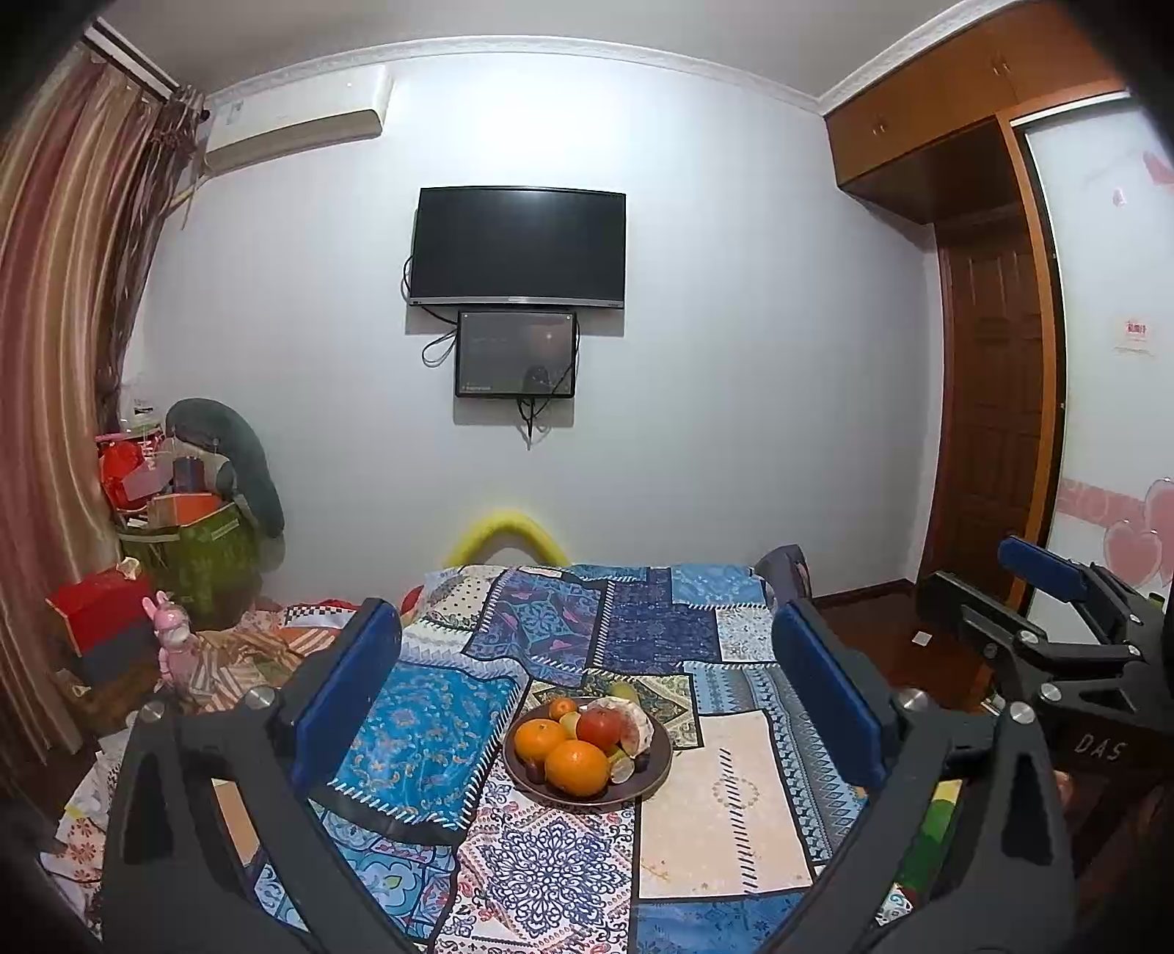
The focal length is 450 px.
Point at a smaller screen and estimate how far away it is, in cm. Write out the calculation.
Location: (516, 354)
Endpoints: (457, 354), (574, 354)
Size in pixels = 574 − 457 = 117 px
Real size ≈ 38.0 cm
Distance from the camera = focal length × real size / size in pixels = 450 × 38.0 / 117 = 146.2 cm
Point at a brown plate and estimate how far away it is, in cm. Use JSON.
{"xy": [655, 764], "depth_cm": 42.8}
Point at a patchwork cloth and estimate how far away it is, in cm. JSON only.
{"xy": [705, 808], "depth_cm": 36.3}
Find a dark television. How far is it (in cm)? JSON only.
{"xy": [518, 246], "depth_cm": 135.3}
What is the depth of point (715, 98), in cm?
140.7
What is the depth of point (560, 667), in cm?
64.0
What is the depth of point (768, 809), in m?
0.351
